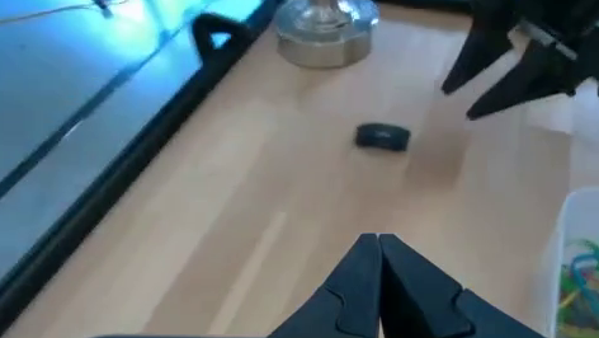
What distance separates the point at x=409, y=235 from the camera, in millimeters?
334 mm
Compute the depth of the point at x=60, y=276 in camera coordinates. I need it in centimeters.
34.8 cm
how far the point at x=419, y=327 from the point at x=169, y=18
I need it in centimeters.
301.1 cm
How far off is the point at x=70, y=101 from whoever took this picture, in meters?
2.264 m
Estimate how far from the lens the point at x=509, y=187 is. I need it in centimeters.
35.4 cm
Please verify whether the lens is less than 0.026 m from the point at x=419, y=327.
nope
